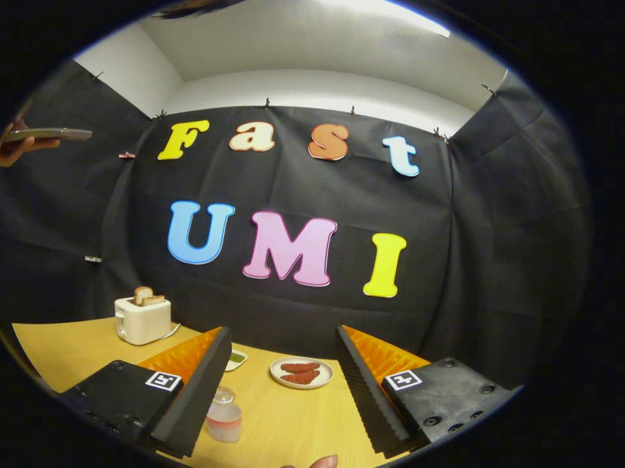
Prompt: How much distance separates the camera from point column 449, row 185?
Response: 92.0 cm.

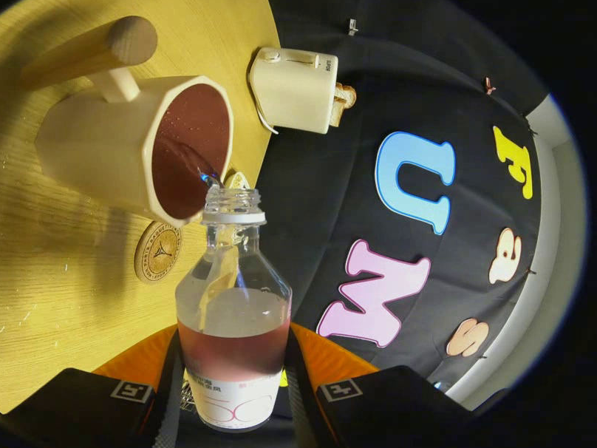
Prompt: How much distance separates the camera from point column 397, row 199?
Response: 68.8 cm.

